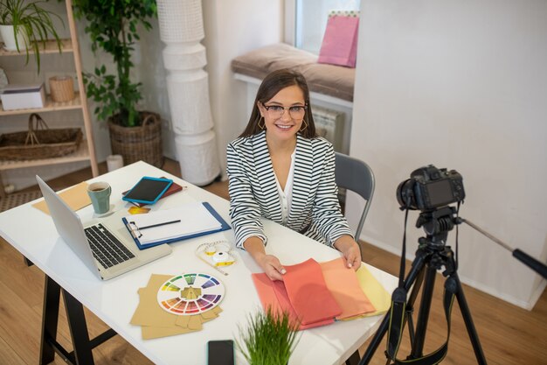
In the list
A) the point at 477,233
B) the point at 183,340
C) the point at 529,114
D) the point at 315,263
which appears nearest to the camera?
the point at 183,340

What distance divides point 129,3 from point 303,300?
7.52 feet

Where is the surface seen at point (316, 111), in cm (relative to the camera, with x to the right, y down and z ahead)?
(26, -42, 305)

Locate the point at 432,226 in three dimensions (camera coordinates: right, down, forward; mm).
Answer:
(342, 94, 1109)

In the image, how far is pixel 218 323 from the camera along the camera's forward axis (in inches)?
53.3

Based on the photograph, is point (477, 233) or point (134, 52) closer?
point (477, 233)

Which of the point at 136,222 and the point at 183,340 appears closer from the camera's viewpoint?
the point at 183,340

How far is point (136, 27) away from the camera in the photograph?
11.8 feet

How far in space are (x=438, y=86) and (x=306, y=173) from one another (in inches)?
35.0

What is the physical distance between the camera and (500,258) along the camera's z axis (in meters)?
2.45

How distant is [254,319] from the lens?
136cm

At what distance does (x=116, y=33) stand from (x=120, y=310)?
7.46ft

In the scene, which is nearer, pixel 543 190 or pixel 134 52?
pixel 543 190

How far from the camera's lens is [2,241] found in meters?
2.92

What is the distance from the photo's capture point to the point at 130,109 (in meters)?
3.35

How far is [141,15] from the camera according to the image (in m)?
3.17

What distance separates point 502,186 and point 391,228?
0.67 meters

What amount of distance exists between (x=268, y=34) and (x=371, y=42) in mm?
1261

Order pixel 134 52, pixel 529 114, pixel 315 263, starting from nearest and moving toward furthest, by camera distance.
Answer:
pixel 315 263 → pixel 529 114 → pixel 134 52

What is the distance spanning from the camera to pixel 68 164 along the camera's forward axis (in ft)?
12.1

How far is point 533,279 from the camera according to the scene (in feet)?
7.78

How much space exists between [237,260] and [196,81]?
1.80 metres

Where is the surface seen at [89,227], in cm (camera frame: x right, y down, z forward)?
(-62, 15, 174)
